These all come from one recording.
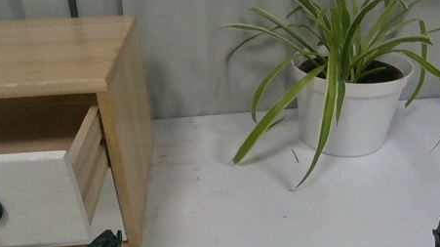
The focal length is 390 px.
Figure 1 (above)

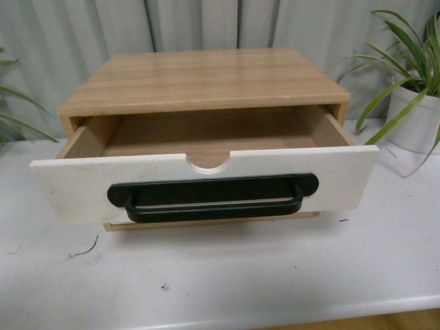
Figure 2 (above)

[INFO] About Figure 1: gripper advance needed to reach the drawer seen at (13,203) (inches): 5.5
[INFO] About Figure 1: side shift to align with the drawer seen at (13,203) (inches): left: 6.4
